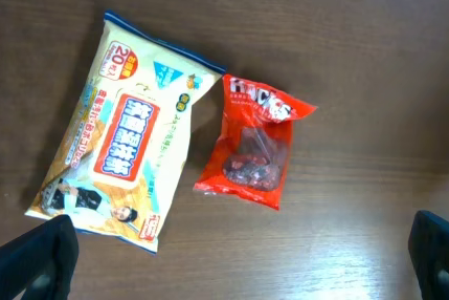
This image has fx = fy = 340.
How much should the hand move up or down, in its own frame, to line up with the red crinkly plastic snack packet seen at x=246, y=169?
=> down 14.1 cm
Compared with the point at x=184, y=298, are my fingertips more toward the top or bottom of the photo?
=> top
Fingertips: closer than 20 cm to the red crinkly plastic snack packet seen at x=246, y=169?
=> no
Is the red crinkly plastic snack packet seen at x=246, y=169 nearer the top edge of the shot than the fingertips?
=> yes
